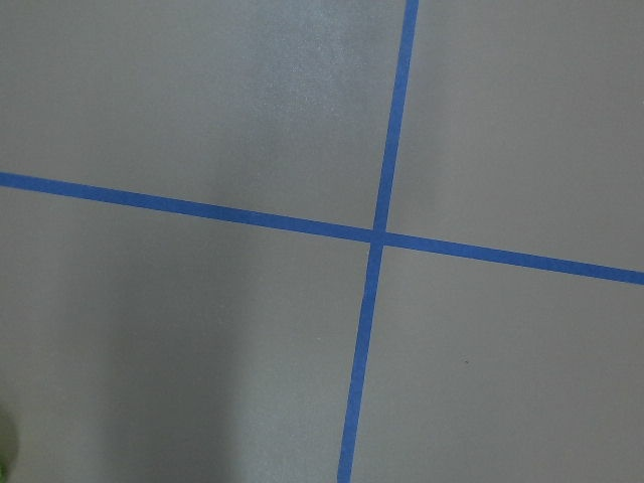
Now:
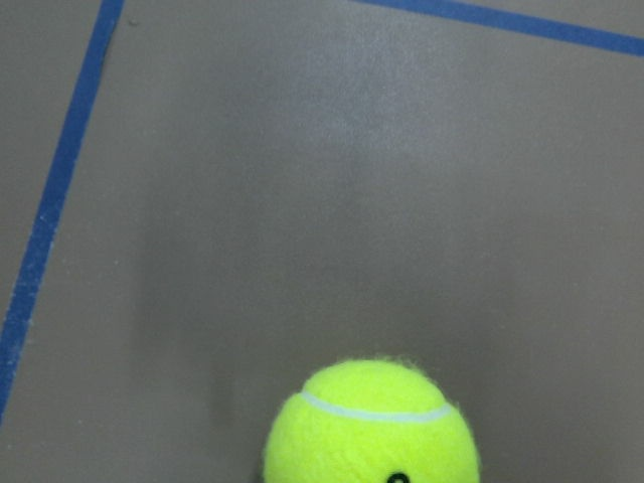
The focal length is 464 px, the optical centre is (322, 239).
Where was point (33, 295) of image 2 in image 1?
out of view
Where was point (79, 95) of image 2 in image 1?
out of view
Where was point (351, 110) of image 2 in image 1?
out of view
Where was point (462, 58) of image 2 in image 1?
[53, 221]
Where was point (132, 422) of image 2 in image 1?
out of view
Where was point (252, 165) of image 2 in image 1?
out of view
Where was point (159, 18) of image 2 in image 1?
out of view
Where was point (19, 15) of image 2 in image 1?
out of view
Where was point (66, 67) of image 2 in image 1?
out of view
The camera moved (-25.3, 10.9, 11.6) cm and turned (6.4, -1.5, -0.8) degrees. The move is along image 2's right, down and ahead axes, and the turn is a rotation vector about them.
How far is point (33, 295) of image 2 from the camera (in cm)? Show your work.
In image 1: out of view, so can't triangulate
Depth ≈ 19.2 cm
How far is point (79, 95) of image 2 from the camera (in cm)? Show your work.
In image 1: out of view, so can't triangulate
Depth ≈ 20.8 cm
